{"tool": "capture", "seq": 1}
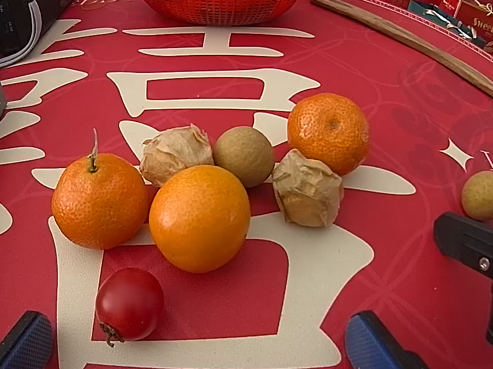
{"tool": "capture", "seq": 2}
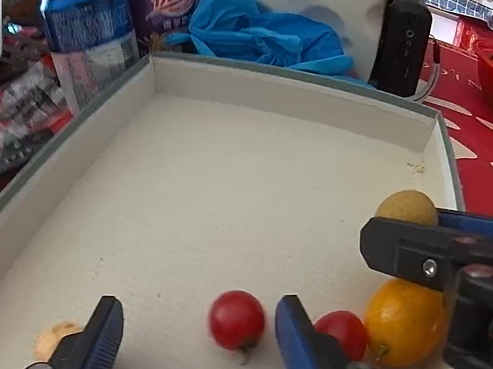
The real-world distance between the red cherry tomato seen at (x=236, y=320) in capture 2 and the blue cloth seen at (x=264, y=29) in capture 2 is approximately 20.8 cm.
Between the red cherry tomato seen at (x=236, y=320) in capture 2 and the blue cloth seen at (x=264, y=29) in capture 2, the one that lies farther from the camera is the blue cloth.
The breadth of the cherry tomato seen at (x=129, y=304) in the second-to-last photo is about 2.2 cm.
